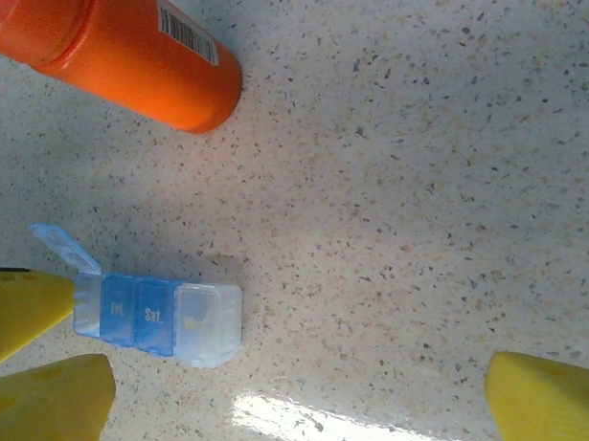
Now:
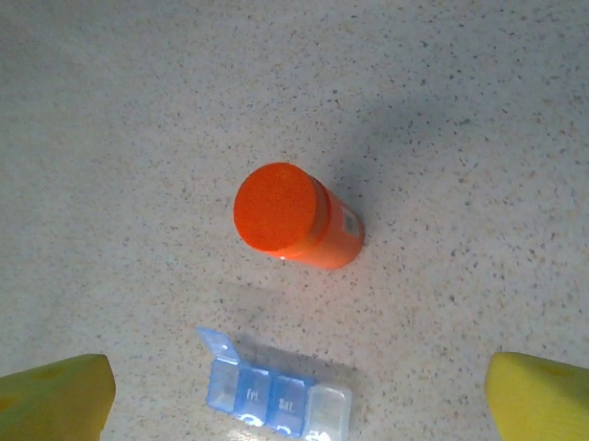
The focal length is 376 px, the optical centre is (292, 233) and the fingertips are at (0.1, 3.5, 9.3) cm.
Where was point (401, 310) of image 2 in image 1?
[296, 165]
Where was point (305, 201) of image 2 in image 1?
out of view
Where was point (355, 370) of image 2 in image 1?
[247, 261]
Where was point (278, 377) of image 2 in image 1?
[142, 280]
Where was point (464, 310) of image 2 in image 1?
[377, 143]
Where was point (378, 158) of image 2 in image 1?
out of view
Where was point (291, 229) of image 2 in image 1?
out of view
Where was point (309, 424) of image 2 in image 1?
[180, 336]
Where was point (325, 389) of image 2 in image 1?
[193, 287]
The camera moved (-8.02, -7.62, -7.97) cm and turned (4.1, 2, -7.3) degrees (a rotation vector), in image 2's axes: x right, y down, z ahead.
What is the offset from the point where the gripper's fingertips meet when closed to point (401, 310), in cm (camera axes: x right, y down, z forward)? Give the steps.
In image 1: (296, 165)
Lens distortion: small
With the camera's turn undone = (296, 165) rotated by (-4.1, -2, 7.3) degrees = (290, 193)
Shift in y = 193 - 310 = -117 px
Pixels from centre = 193 - 233 = -40 px
Depth = (focal length × move down - pixels from centre × move ahead) / shift = (376 × (-7.62) - (-40) × (-7.97)) / (-117) = (-2865.12 - 318.8) / (-117) = -3183.92 / (-117) = 27.2 cm
Right of the camera = (x - centre x) × depth / focal length = (401 - 292) × 27.2 / 376 = 7.9 cm
Down from the camera = (y - centre y) × depth / focal length = (310 - 233) × 27.2 / 376 = 5.6 cm
From the fingertips = (right, down, depth) - fingertips = (7.9, 5.6, 27.2) - (0.1, 3.5, 9.3) = (7.8, 2.1, 17.9) cm
Is that point where the fingertips would close? no
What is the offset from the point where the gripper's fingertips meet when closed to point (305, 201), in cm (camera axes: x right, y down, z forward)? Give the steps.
In image 1: out of view, so can't triangulate
Depth by eye ≈ 19.5 cm
Right of the camera = (x - centre x) × depth / focal length = (305 - 292) × 19.5 / 376 = 0.7 cm
Down from the camera = (y - centre y) × depth / focal length = (201 - 233) × 19.5 / 376 = -1.7 cm
From the fingertips = (right, down, depth) - fingertips = (0.7, -1.7, 19.5) - (0.1, 3.5, 9.3) = (0.6, -5.2, 10.2) cm
Is that point where the fingertips would close? no
